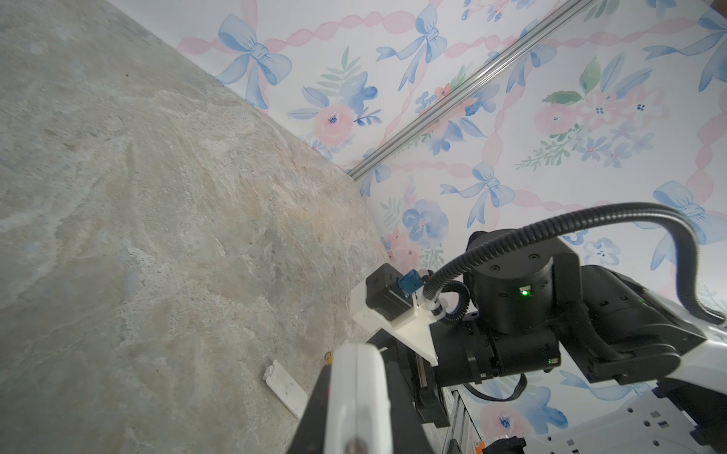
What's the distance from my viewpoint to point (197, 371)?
8.0 inches, roughly.
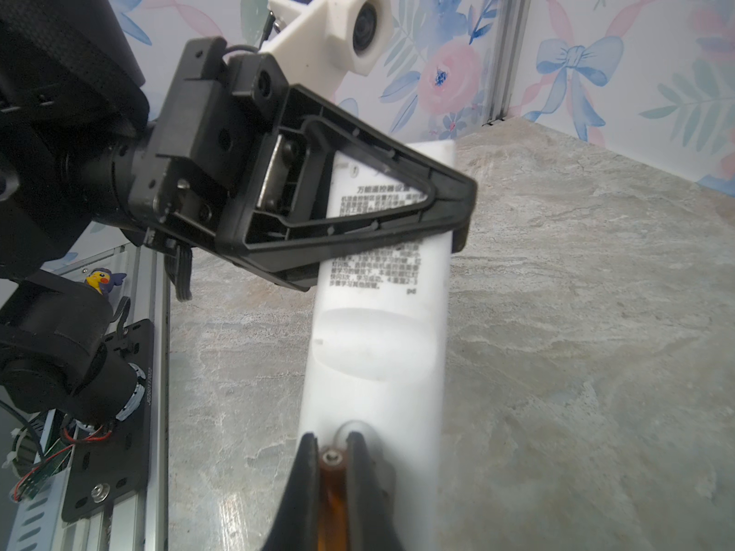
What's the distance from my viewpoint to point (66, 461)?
10.7 inches, roughly.
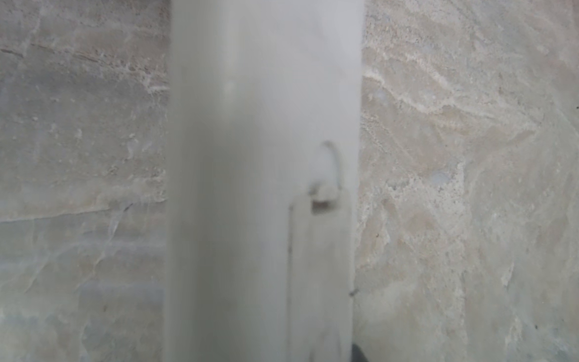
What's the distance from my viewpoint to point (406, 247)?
8.1 inches, roughly.
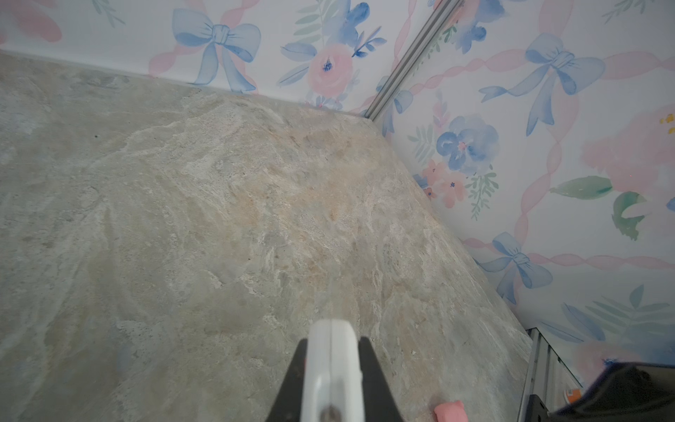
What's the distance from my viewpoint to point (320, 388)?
2.4 inches, roughly.
